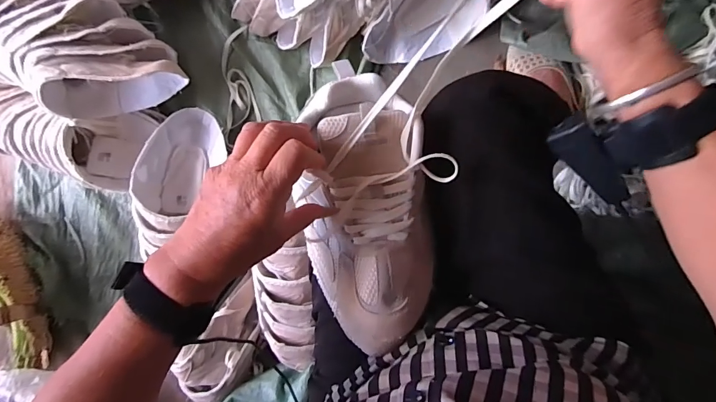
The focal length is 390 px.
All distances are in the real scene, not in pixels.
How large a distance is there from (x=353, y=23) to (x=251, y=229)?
557 millimetres

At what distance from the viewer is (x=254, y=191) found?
276 millimetres

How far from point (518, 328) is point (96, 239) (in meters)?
0.896

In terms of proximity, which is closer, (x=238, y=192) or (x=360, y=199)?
(x=238, y=192)

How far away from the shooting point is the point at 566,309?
36.6 centimetres

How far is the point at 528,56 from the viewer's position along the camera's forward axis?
70.1 centimetres

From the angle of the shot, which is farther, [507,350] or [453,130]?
[453,130]

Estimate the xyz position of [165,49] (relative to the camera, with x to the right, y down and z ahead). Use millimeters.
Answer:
(-341, -269, 700)

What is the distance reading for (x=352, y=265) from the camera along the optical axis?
1.183 feet

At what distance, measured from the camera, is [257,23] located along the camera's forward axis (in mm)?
749

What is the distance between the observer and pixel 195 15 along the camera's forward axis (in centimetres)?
80.5

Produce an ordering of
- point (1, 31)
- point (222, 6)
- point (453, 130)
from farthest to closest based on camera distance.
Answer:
point (222, 6)
point (1, 31)
point (453, 130)

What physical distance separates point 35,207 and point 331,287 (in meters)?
0.885

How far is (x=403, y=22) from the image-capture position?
729 mm

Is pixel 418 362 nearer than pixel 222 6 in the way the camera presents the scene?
Yes

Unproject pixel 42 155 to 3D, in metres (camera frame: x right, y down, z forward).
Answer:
(-0.621, -0.089, 0.775)

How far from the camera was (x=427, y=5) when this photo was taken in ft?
2.348

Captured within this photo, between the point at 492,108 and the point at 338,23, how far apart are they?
44.5 cm

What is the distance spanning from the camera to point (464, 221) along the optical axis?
349 millimetres

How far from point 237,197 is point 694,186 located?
29.6cm

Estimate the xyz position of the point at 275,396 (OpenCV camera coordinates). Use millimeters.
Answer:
(-150, 358, 721)

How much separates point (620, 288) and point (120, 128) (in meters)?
0.876

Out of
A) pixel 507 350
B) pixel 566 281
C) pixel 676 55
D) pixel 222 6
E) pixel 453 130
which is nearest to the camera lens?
pixel 676 55
